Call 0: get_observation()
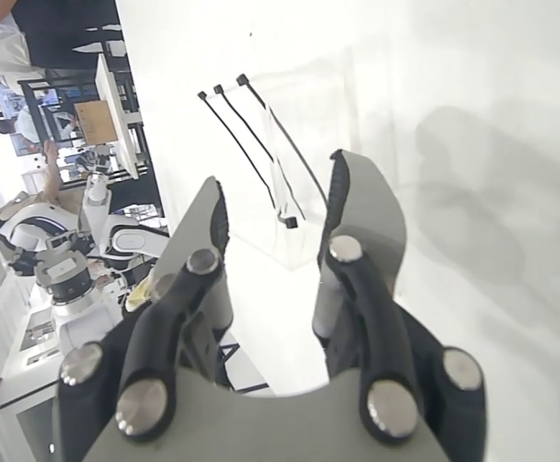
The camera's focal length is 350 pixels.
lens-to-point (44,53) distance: 2.245 m.
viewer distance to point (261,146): 0.238 m.
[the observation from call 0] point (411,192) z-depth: 0.140 m.
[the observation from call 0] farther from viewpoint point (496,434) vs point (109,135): Point (109,135).
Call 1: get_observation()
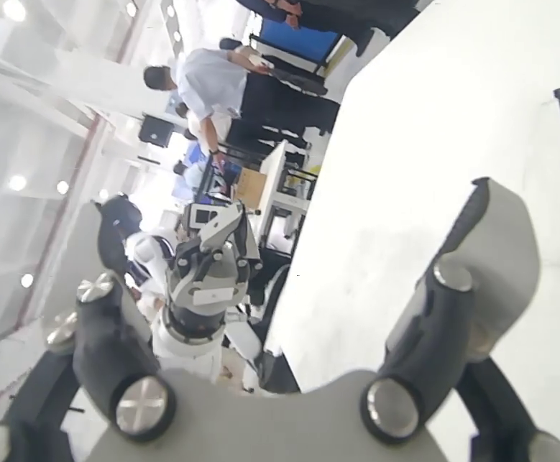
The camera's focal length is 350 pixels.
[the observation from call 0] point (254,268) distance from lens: 0.330 m.
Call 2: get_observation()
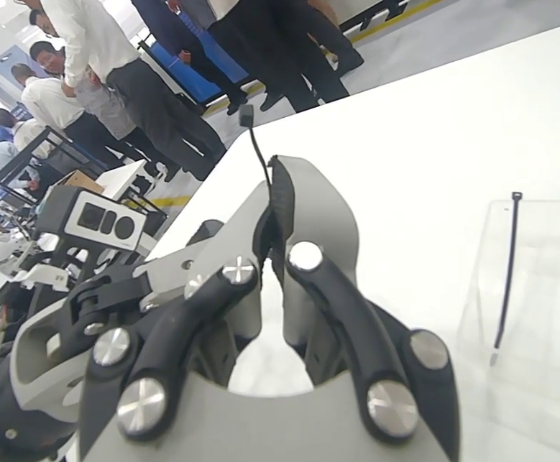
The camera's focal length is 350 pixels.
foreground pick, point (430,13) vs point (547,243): Point (547,243).
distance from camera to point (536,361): 0.186 m.
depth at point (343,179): 0.377 m.
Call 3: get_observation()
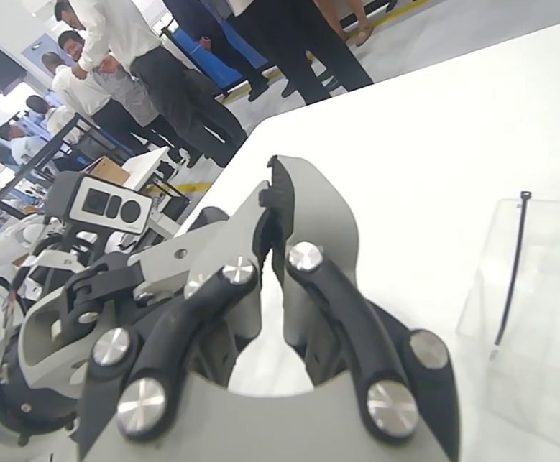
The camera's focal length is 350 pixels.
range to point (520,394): 0.188 m.
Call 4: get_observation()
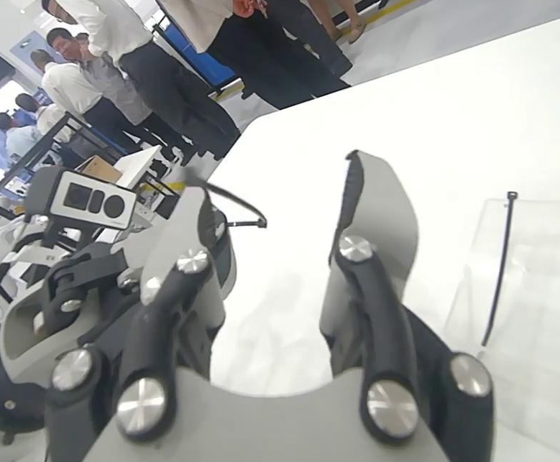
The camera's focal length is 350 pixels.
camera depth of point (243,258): 0.426 m.
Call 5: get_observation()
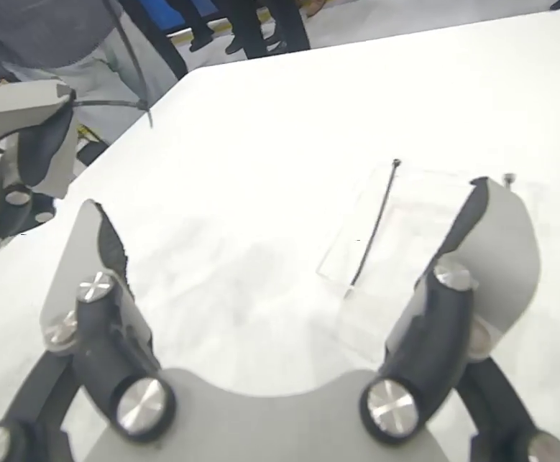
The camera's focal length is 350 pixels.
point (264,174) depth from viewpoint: 0.341 m.
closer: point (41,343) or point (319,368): Point (319,368).
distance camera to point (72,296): 0.086 m.
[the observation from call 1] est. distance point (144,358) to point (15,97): 4.177 m.
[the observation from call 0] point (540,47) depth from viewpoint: 0.084 m.
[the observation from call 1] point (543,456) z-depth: 0.069 m.
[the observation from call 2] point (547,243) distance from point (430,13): 2.052 m.
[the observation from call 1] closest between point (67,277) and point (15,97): Point (67,277).
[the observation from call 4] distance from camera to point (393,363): 0.067 m.
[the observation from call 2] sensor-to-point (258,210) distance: 0.112 m.
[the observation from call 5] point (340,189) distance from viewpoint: 0.283 m.
